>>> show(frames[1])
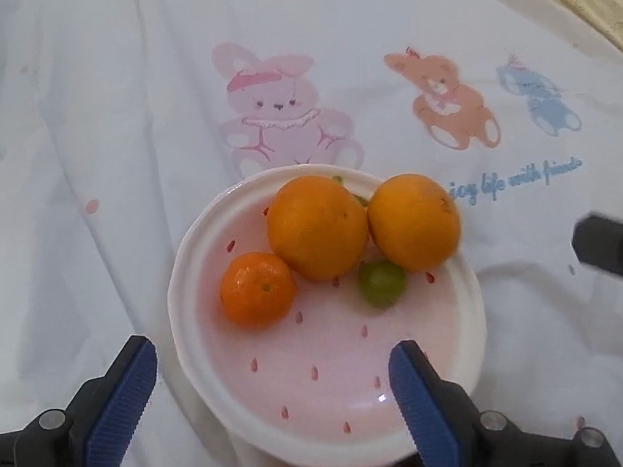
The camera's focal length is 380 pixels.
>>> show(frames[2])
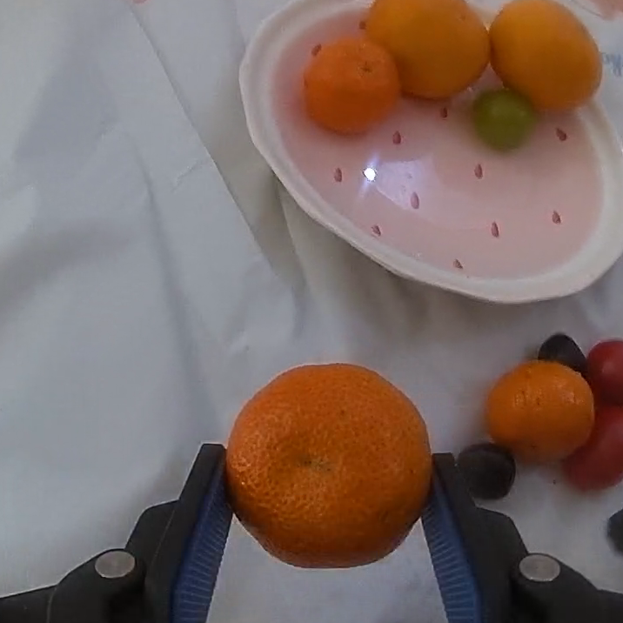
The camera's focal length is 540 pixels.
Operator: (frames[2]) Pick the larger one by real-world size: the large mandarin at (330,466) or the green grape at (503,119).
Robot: the large mandarin
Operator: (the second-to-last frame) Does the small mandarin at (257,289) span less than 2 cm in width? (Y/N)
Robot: N
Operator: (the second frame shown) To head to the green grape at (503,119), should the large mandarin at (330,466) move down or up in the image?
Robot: up
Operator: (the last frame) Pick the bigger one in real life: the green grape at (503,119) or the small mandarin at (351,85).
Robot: the small mandarin
